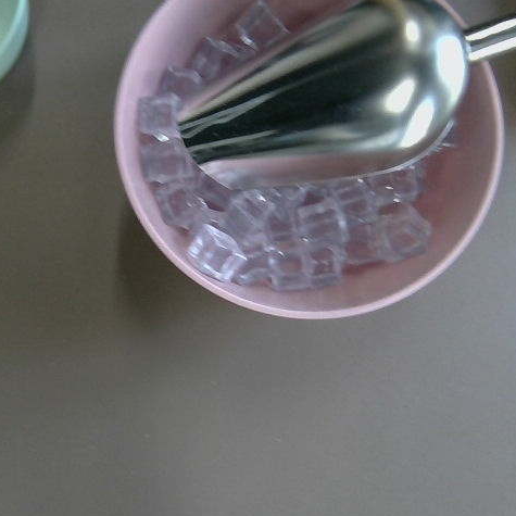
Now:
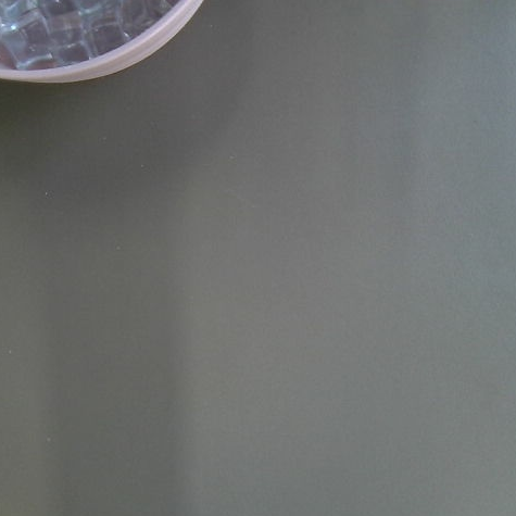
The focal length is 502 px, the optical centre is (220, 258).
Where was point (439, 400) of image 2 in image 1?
out of view
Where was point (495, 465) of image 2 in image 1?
out of view
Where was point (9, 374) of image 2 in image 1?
out of view
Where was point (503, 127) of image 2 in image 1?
out of view
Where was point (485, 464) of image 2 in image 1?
out of view
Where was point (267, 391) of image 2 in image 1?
out of view
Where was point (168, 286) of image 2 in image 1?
[363, 499]
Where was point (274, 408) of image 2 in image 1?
out of view
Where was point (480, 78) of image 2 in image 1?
out of view
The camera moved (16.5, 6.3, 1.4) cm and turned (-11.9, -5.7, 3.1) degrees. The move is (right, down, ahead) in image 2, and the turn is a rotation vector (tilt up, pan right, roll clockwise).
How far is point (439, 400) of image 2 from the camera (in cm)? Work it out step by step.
In image 1: out of view, so can't triangulate
Estimated depth ≈ 32.0 cm
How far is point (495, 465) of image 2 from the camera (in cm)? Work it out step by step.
In image 1: out of view, so can't triangulate
Estimated depth ≈ 32.1 cm
